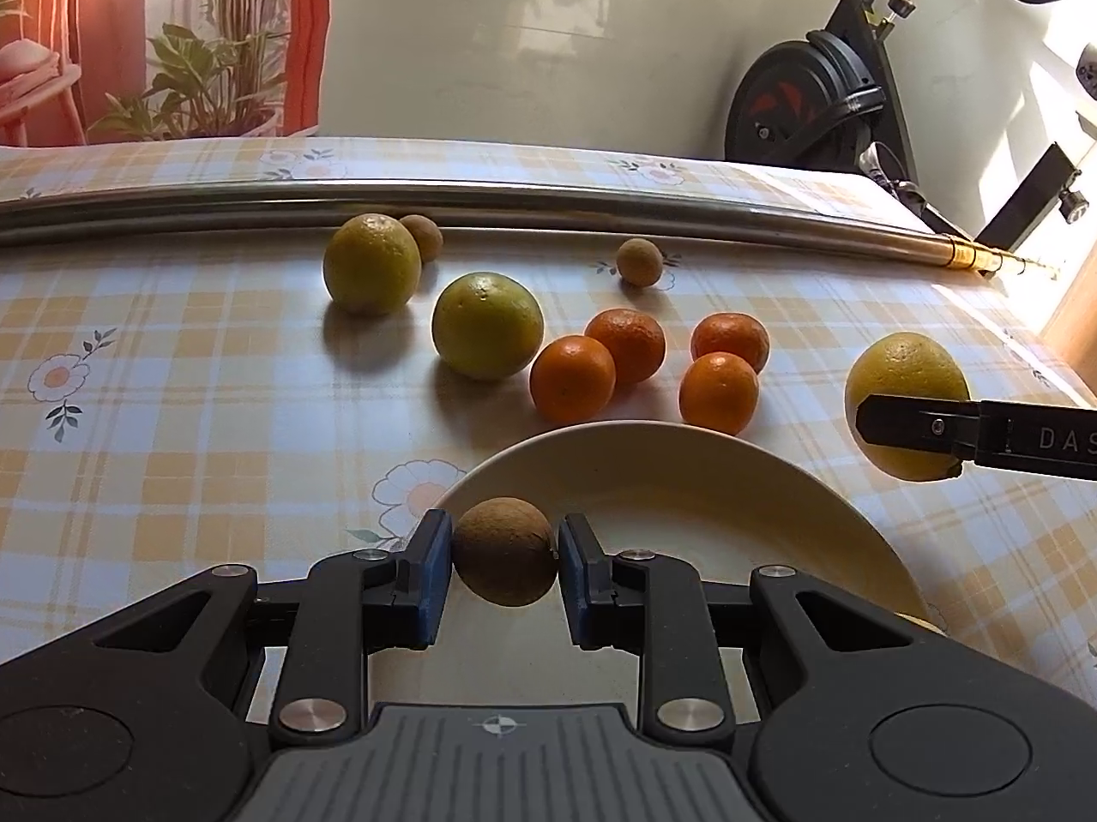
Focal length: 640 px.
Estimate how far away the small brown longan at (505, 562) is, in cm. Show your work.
Physical size ≈ 2.5 cm
Endpoints: (505, 497), (505, 607)
Apparent size = 607 − 497 = 110 px
Distance = focal length × physical size ÷ apparent size = 640 × 2.5 ÷ 110 = 14.5 cm
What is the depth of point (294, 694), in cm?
6.4
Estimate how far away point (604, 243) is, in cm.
38.6
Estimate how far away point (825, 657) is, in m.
0.066
